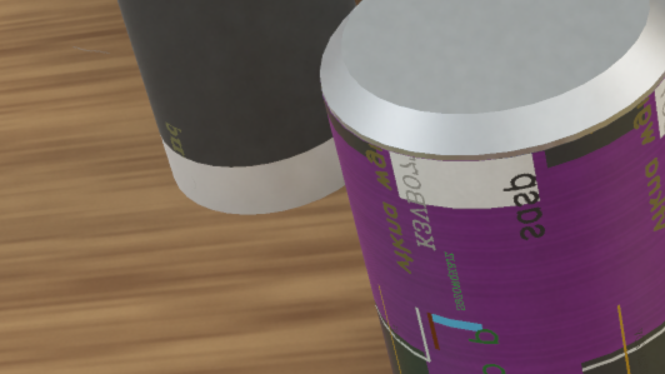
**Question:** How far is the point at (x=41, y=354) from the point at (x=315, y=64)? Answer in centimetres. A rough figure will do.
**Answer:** 9

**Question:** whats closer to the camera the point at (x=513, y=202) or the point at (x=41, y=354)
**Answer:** point at (x=513, y=202)

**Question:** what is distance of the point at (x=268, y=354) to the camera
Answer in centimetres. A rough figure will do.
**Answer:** 44

